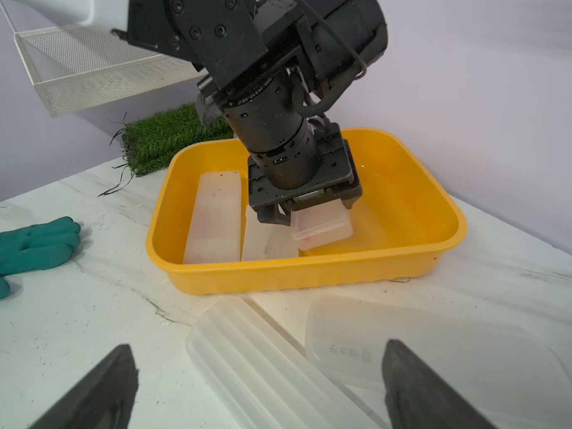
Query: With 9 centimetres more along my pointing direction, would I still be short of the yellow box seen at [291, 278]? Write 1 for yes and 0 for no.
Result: 1
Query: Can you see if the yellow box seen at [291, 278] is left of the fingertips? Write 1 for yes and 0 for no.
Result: 0
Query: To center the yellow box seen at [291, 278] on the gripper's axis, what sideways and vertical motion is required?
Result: right: 4.0 centimetres; down: 12.8 centimetres
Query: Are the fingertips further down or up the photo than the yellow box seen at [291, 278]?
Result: down
